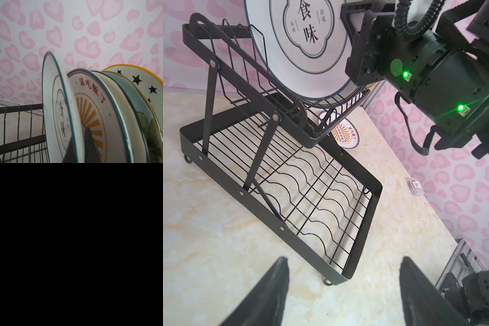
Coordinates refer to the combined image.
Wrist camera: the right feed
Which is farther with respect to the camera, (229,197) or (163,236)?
(229,197)

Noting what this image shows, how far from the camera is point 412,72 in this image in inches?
6.26

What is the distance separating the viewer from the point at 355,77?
0.642 feet

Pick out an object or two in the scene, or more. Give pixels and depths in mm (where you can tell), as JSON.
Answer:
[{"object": "black wire dish rack", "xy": [261, 210]}, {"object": "white black-ringed plate", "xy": [287, 56], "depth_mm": 312}]

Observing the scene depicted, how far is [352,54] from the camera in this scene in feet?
0.616

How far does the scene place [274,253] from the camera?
37.1cm

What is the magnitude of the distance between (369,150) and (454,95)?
595 mm

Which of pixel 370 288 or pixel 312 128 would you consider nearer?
pixel 312 128

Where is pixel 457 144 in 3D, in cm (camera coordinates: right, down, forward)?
(12.0, -1.5, 15.5)

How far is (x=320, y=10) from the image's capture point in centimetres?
25.4

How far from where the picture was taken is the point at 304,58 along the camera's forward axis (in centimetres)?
30.2

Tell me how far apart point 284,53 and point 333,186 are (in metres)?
0.319

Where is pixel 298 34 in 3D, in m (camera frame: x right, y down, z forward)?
(-0.041, -0.186, 0.286)

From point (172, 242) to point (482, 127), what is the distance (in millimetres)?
446

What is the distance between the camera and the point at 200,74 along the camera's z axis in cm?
50.8

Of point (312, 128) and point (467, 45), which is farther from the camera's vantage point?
point (312, 128)

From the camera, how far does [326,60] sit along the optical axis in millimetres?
284

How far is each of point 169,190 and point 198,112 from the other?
0.656 feet
